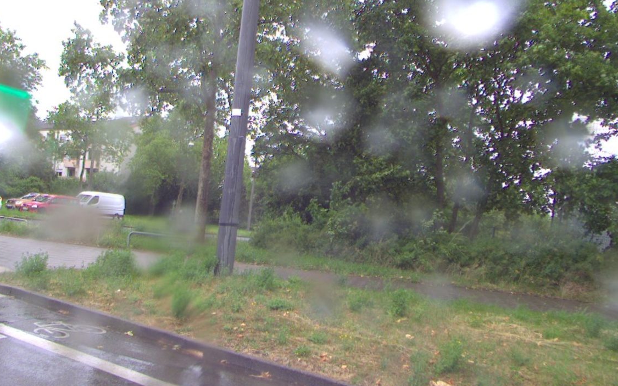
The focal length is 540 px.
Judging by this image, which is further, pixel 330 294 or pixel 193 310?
pixel 330 294

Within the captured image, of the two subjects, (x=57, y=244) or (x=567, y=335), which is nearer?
(x=567, y=335)

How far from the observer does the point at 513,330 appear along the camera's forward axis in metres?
7.75

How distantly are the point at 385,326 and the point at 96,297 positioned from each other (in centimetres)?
419

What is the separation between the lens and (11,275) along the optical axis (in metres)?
8.83

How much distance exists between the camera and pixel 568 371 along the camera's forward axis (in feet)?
19.0

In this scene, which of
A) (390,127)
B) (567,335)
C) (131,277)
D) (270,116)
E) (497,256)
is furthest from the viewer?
(270,116)

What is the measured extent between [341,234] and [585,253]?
7073mm

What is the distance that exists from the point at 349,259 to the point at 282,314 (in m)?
9.84

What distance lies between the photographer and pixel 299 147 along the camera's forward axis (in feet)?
114

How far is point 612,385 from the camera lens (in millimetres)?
5933

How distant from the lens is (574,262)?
14.2 m

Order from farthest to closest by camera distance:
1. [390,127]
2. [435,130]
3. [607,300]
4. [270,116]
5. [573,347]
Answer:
1. [270,116]
2. [435,130]
3. [390,127]
4. [607,300]
5. [573,347]

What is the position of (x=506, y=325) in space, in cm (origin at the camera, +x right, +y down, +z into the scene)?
(278, 183, 796)

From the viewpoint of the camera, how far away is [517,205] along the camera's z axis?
52.8 ft

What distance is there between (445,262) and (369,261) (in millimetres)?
2397

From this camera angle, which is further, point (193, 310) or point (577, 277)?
point (577, 277)

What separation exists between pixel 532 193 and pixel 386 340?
1025 centimetres

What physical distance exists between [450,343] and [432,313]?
2248 millimetres

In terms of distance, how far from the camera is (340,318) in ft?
24.3

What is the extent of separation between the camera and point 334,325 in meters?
7.19

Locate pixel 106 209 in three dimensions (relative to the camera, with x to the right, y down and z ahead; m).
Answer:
(-17.65, 1.36, 45.59)

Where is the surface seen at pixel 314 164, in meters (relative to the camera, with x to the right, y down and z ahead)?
(0.23, -1.58, 31.84)
